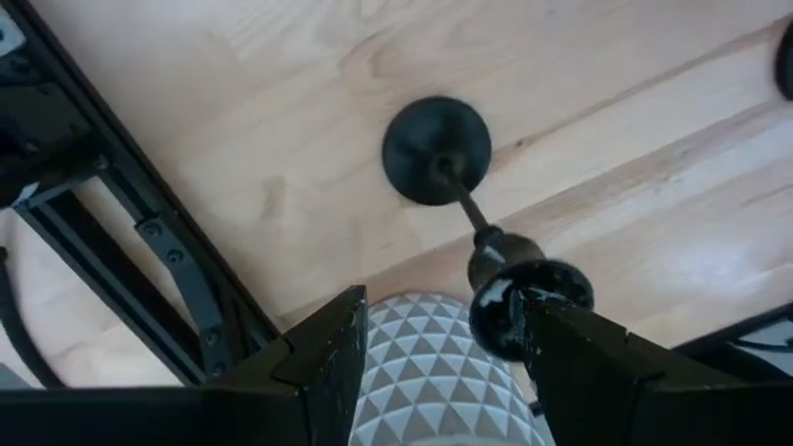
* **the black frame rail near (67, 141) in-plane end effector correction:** left: 17.4 cm, up: 2.8 cm
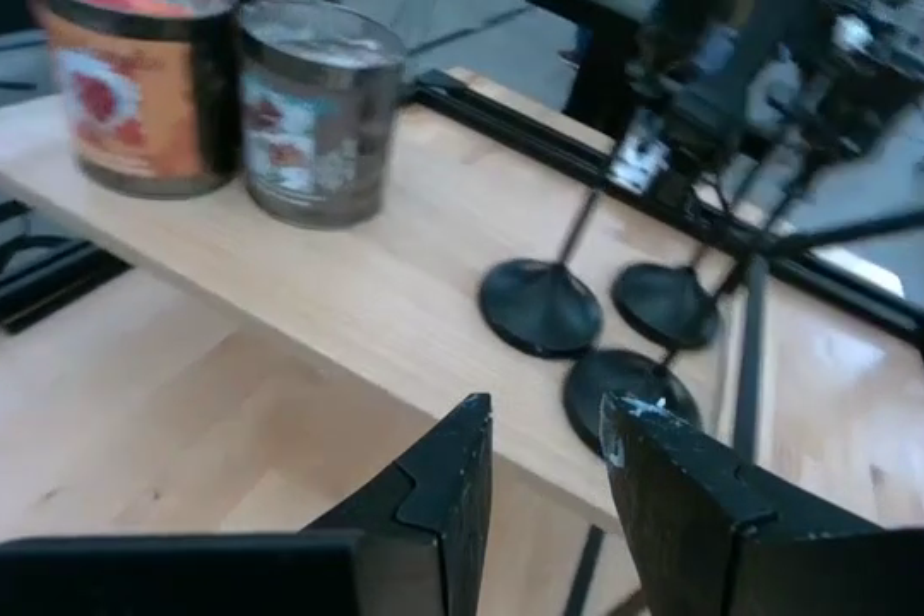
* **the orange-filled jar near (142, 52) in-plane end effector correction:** left: 15.4 cm, up: 7.9 cm
